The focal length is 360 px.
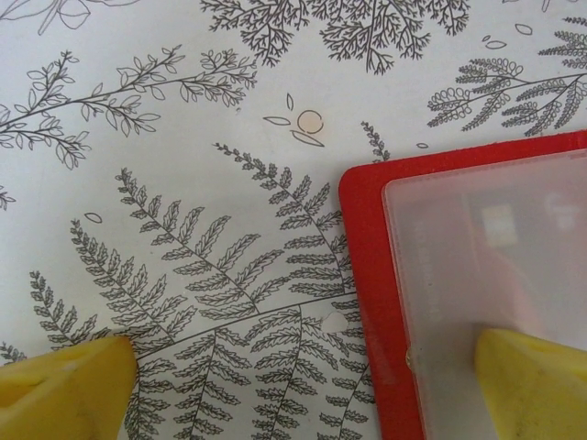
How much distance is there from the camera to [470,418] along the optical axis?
0.313ft

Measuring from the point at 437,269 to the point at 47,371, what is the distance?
9.6 cm

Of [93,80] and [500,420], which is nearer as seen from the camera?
[500,420]

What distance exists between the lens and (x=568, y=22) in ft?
0.36

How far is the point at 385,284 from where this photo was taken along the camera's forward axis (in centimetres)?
9.7

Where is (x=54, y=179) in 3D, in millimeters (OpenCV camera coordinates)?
(-70, -12, 102)

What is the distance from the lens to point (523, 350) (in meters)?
0.08

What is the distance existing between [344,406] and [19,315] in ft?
0.31

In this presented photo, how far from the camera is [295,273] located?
0.10m

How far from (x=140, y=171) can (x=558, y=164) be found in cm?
12.1

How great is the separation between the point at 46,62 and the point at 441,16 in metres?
0.12

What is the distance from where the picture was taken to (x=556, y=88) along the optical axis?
107mm

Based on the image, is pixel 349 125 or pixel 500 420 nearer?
pixel 500 420

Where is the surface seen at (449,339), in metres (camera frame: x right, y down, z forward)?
(0.042, 0.033, 0.098)

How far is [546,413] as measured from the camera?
6.8 centimetres

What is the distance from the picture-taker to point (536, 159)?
0.10 meters

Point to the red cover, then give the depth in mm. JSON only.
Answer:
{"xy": [363, 275], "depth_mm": 97}
